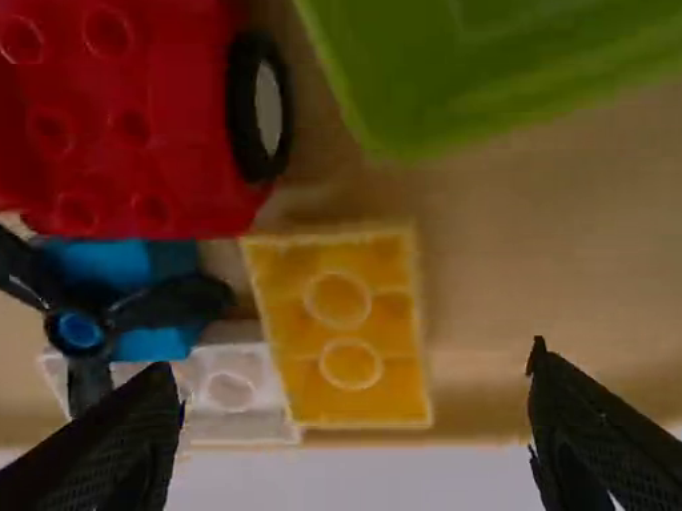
* **hand lateral shift for the white block seen at 233,385 (millimetres; positive means left):** +30
* **lateral correction for the wooden tray seen at 580,232 (millimetres; count left as positive):** -49
* **the red wheeled vehicle seen at 167,112 offset left or right (millimetres; count left as positive):** +29
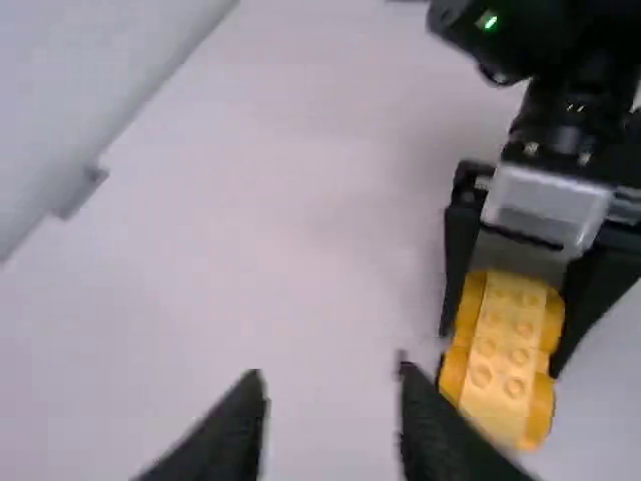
* **hand lateral shift for the yellow car seen at 504,352 (millimetres; count left as positive):** -91
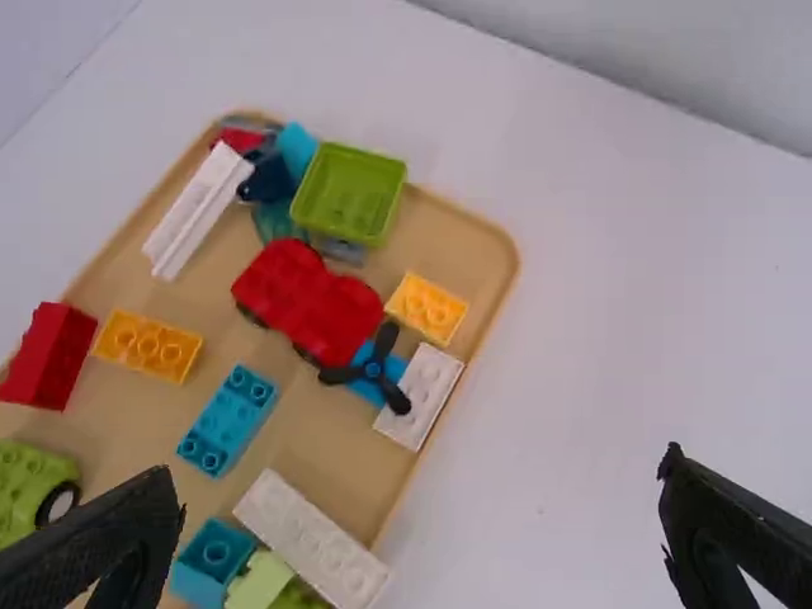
* **hand lateral shift for the red block seen at 48,357 (millimetres; use signs: + is left):** +228
